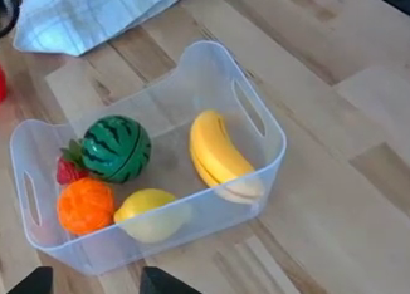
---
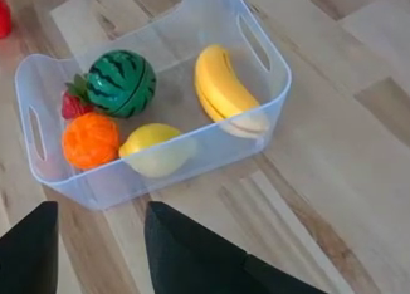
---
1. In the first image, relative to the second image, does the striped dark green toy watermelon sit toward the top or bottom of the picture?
bottom
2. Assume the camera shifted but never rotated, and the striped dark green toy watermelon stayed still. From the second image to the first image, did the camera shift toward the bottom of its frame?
no
